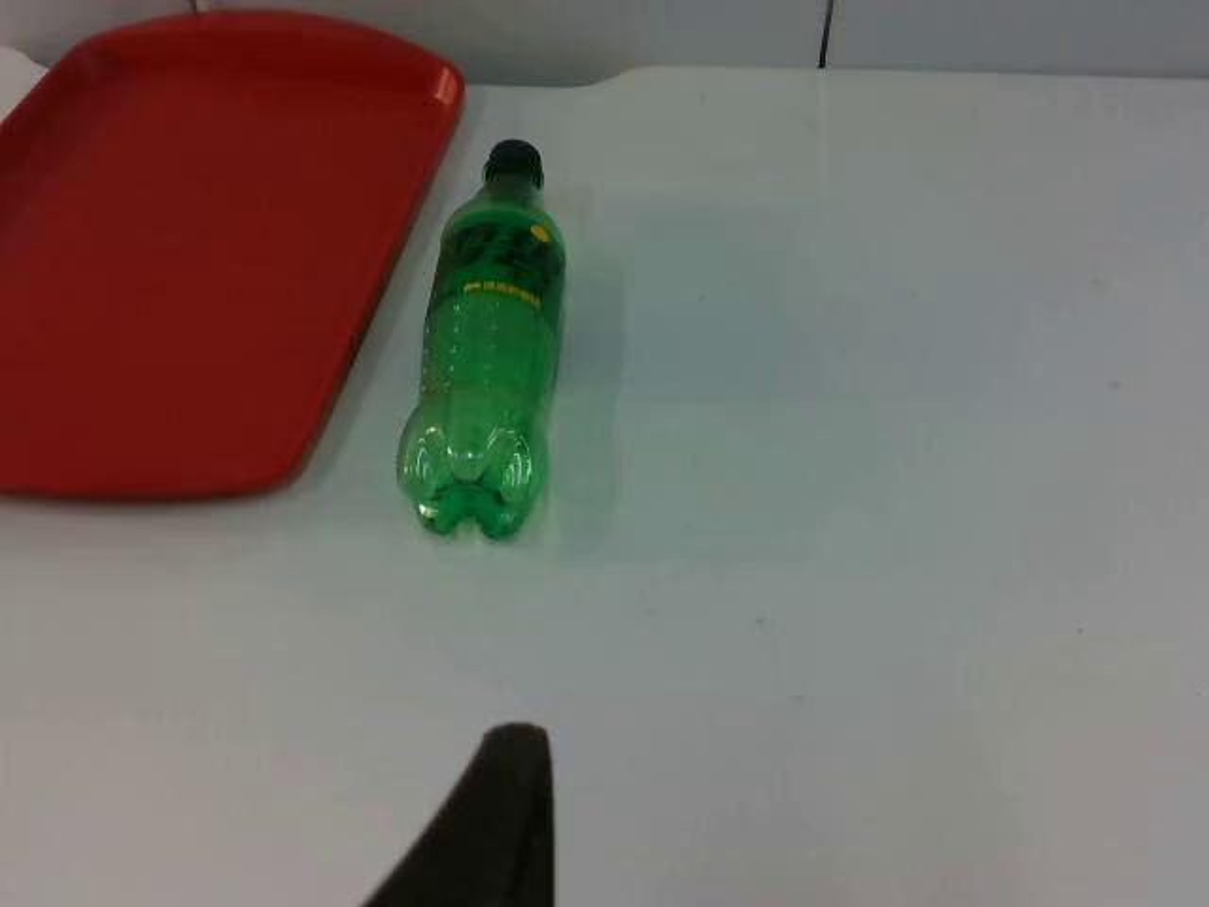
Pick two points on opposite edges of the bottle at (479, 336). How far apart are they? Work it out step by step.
Real size ≈ 5.8 cm
Endpoints: (426, 332), (556, 344)
Apparent size = √((556 - 426)² + (344 - 332)²) = 131 px
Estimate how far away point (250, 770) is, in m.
0.42
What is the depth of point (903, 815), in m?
0.41
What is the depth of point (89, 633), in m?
0.46
